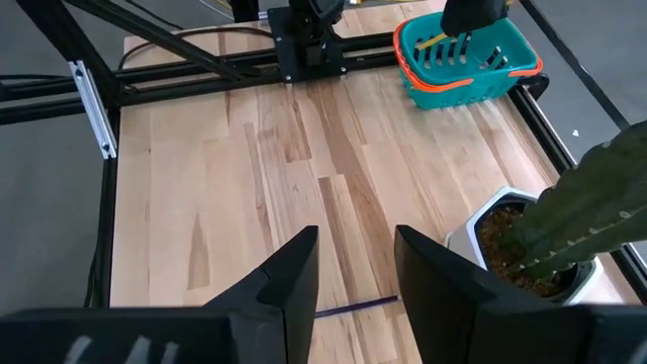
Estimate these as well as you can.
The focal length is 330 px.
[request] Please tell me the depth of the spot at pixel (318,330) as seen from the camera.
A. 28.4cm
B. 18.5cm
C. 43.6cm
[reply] C. 43.6cm
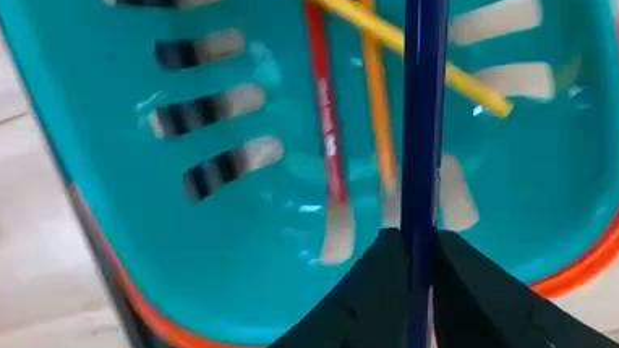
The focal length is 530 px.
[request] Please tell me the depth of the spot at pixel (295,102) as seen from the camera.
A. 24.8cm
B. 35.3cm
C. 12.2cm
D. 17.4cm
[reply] A. 24.8cm
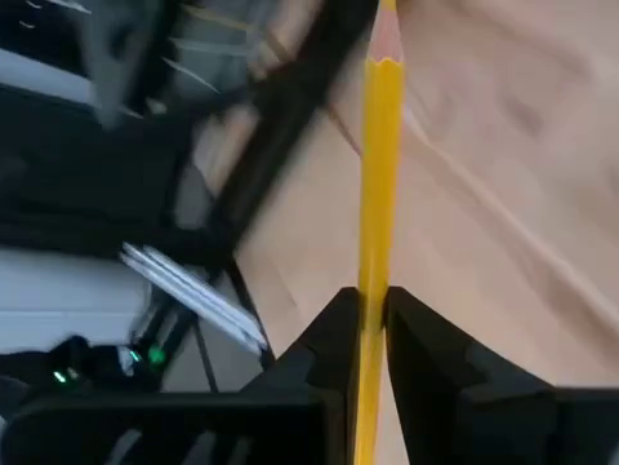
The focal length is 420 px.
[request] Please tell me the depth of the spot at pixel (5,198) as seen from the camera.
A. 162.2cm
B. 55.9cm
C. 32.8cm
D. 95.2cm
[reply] C. 32.8cm
